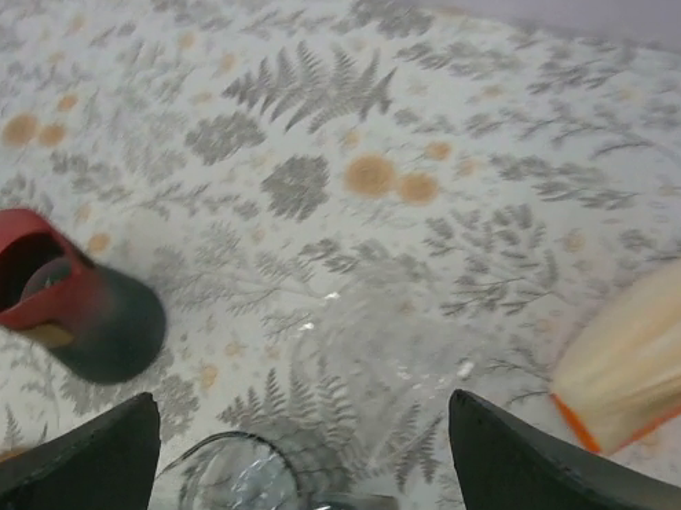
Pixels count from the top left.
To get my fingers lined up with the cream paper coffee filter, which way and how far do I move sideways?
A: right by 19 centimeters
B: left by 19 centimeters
A
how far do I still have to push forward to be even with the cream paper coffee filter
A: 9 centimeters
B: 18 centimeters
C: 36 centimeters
A
